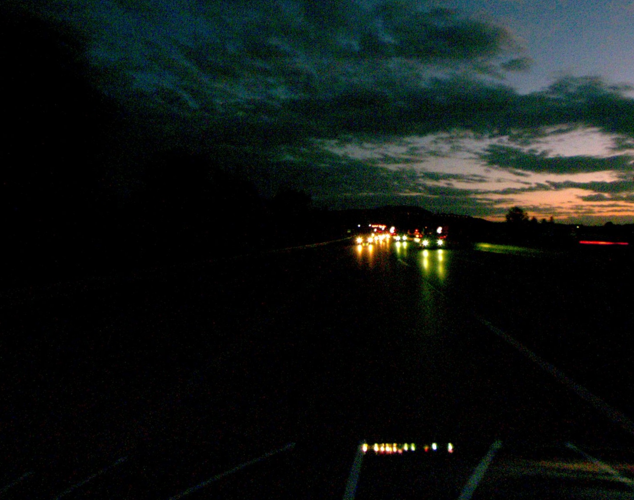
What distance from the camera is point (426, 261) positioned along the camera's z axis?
22.9 metres

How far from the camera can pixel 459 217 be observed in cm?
5662

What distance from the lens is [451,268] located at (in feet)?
58.3

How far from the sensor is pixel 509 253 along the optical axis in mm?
25629

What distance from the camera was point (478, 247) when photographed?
1317 inches

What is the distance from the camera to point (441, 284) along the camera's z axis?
12.4m

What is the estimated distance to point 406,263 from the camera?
70.6ft

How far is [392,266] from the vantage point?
20399 millimetres

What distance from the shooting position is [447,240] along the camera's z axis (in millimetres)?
48641
